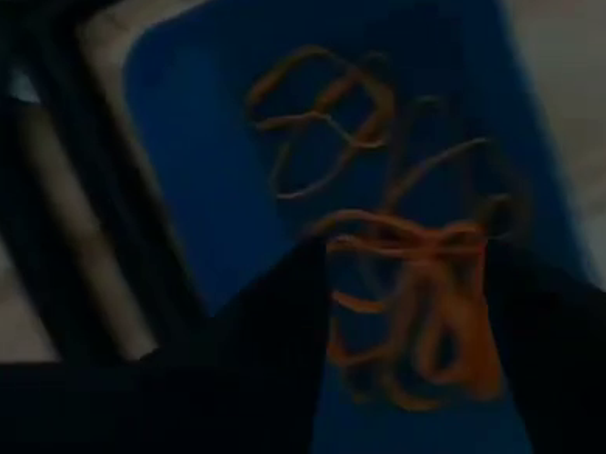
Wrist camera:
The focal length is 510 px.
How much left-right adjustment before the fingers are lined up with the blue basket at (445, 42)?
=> That's 2.2 centimeters to the right.
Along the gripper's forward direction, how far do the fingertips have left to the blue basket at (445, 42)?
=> 12.1 centimeters forward.
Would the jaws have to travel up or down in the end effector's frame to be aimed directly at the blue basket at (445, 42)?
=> The gripper should go up.
